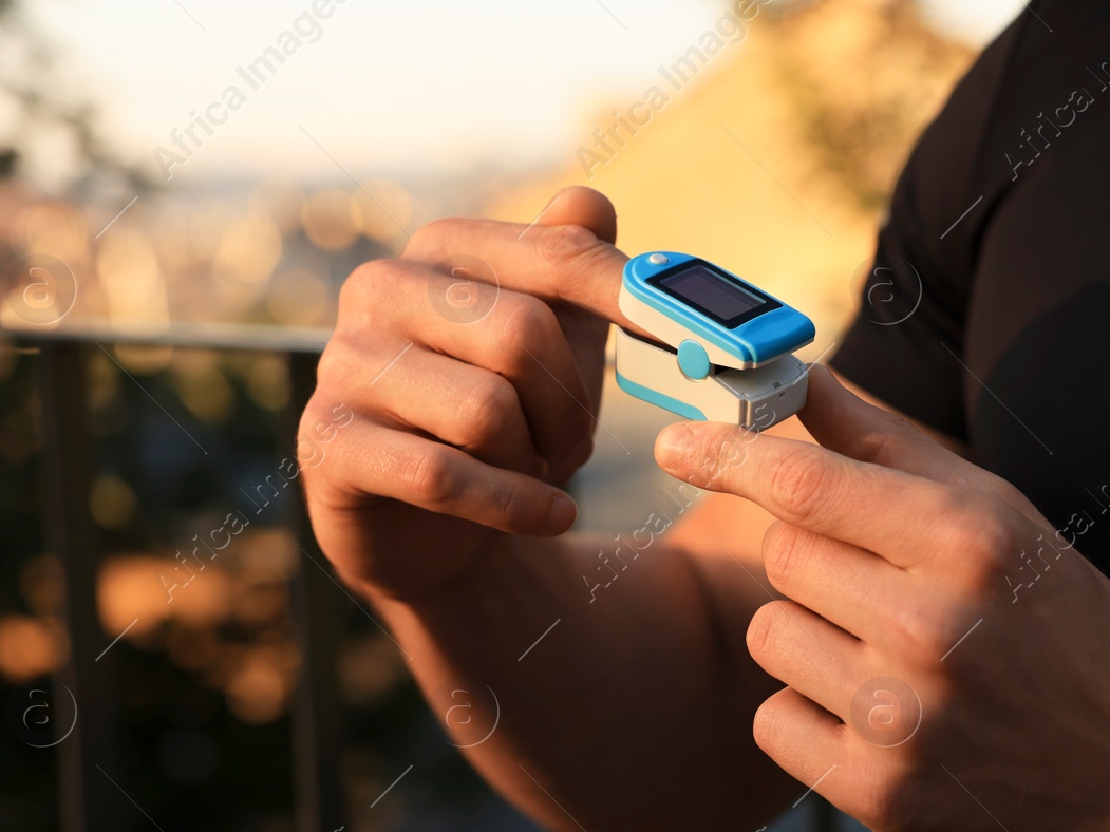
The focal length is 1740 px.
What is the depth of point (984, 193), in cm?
60.2
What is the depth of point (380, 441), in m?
0.496
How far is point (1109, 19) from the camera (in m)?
0.596
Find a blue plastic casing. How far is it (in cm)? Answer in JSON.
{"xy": [708, 329], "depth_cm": 44.6}
